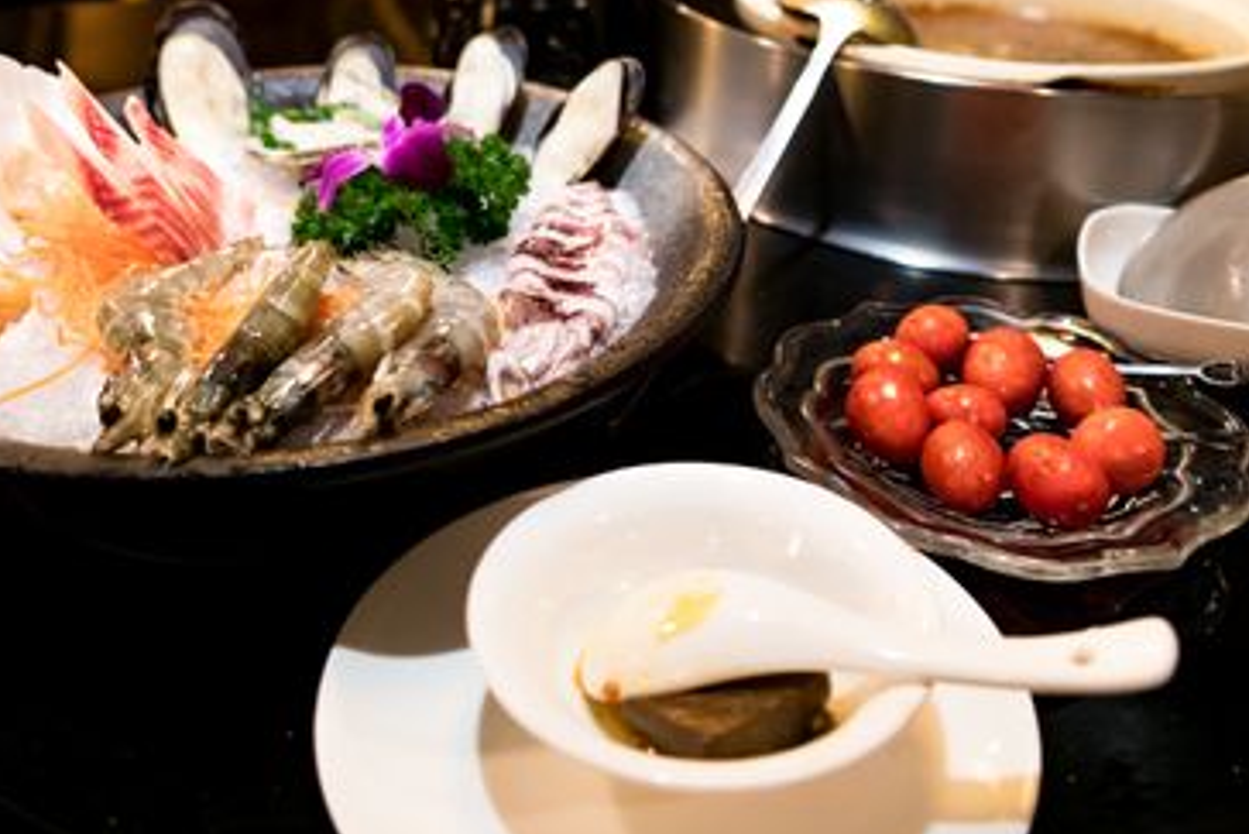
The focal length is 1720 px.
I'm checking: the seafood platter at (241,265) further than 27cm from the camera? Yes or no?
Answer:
yes
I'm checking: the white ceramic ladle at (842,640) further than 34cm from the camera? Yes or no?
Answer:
yes
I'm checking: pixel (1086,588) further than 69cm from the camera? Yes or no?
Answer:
no
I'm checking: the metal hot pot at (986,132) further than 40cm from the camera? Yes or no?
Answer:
yes
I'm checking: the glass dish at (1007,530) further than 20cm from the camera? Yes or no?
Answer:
yes
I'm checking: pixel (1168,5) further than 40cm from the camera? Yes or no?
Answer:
yes
